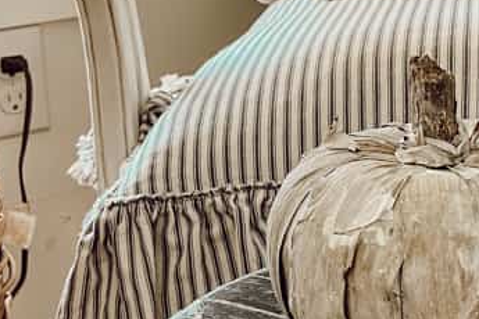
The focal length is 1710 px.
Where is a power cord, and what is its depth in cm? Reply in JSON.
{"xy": [21, 70], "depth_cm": 194.7}
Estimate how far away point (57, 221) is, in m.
2.021
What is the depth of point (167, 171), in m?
1.452
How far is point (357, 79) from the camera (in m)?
1.478
